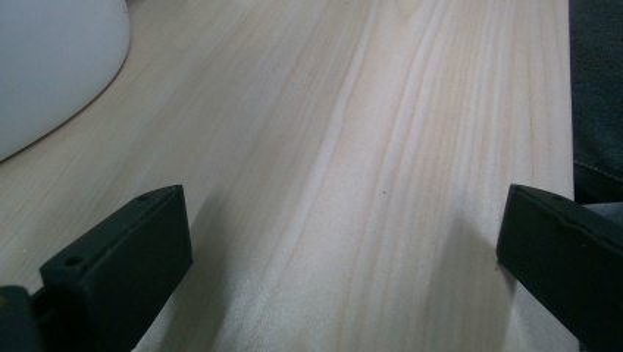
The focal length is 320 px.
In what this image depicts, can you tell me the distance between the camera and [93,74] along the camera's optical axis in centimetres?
11.6

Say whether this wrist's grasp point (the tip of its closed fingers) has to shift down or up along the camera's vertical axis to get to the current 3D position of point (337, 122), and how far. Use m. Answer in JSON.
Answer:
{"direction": "up", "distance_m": 0.026}

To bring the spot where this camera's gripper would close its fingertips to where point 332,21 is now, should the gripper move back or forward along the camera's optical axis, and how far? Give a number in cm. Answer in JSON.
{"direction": "forward", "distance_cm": 3.0}

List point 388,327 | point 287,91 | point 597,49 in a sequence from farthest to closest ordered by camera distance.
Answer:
1. point 597,49
2. point 287,91
3. point 388,327

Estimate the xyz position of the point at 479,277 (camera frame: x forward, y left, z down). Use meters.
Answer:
(0.093, -0.050, 0.030)

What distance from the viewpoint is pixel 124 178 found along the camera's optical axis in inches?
4.21

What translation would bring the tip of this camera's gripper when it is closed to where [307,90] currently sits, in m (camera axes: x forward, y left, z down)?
(0.012, 0.012, -0.040)

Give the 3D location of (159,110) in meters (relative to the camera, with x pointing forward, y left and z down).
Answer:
(0.120, 0.057, -0.025)

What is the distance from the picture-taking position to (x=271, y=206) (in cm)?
10.3

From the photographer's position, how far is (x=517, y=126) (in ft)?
0.384

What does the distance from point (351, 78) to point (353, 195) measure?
51 millimetres

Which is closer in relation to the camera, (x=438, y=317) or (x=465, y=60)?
(x=438, y=317)

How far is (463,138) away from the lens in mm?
114

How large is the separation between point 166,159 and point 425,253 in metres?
0.091

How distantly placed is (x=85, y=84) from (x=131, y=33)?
0.129 ft

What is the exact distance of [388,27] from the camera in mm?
141

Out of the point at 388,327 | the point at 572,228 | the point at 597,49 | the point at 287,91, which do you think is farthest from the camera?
the point at 597,49

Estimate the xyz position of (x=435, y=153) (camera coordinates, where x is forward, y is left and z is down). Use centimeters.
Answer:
(11.2, -4.4, -0.8)

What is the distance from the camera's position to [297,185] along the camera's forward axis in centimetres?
10.6

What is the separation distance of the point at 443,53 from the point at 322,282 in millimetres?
107

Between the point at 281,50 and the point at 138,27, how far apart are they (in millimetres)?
66

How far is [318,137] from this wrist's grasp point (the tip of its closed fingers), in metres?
0.022

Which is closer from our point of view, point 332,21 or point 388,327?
point 388,327

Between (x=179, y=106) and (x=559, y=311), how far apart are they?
0.128m

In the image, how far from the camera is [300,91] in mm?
124

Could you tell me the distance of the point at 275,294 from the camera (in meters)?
0.090

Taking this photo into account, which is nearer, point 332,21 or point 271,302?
point 271,302
